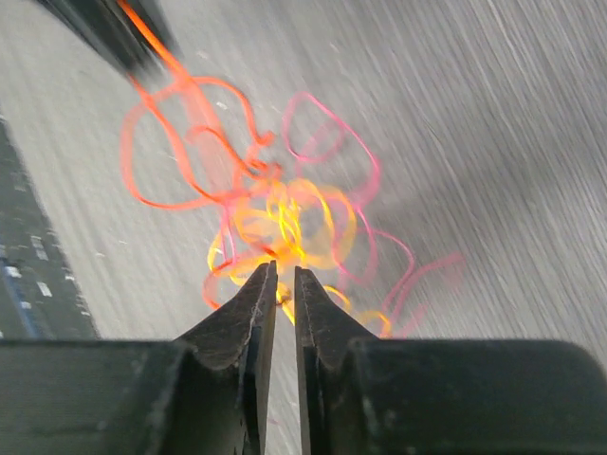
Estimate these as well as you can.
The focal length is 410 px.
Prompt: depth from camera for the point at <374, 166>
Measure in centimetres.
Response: About 24.1cm.

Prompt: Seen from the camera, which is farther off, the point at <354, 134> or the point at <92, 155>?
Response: The point at <92, 155>.

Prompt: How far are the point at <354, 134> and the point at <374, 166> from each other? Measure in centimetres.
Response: About 2.2cm.

